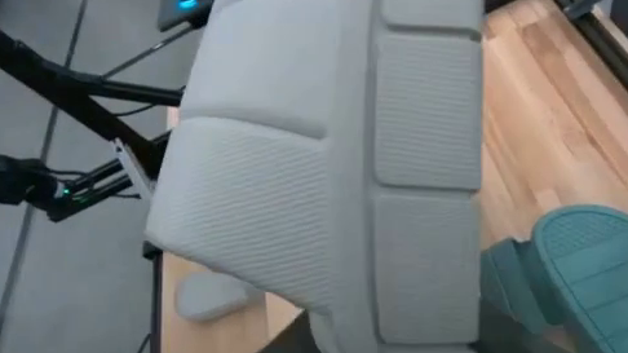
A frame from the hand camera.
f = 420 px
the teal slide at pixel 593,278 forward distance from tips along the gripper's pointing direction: 23 cm
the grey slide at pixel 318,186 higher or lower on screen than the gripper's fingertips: higher
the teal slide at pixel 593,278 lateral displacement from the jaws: 20 cm to the right
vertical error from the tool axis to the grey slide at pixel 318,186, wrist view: 3 cm up
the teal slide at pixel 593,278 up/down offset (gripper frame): 12 cm down
